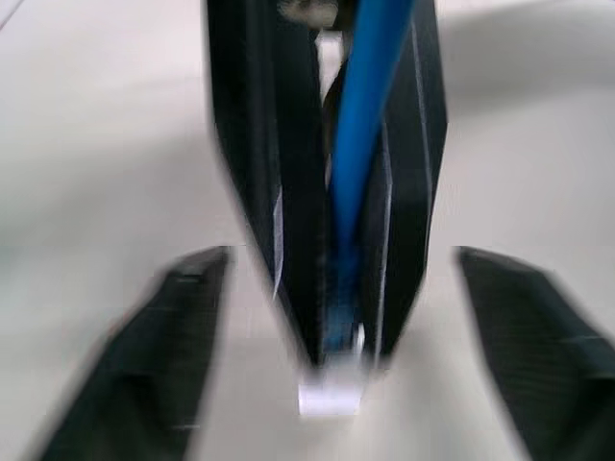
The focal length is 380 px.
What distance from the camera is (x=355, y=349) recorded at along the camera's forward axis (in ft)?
0.275

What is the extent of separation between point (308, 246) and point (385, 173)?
1.9 centimetres

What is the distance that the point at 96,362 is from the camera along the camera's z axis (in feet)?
0.208

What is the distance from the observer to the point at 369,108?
6.0 centimetres

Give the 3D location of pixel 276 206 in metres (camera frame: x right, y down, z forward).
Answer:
(-0.005, -0.004, 0.064)

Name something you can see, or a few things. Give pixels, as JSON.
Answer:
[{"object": "white coupler", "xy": [332, 394]}]

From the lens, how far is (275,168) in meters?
0.064

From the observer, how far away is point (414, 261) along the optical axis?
7.1cm

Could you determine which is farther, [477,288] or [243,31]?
[477,288]

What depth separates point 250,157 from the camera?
2.56 inches

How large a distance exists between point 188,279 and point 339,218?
32 millimetres

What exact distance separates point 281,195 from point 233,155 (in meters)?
0.011

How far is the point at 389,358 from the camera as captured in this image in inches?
2.99

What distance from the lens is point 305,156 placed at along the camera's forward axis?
6.6 centimetres

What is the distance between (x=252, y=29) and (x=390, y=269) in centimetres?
4.8

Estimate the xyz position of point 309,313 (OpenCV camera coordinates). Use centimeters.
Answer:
(0.0, 1.4, 6.7)
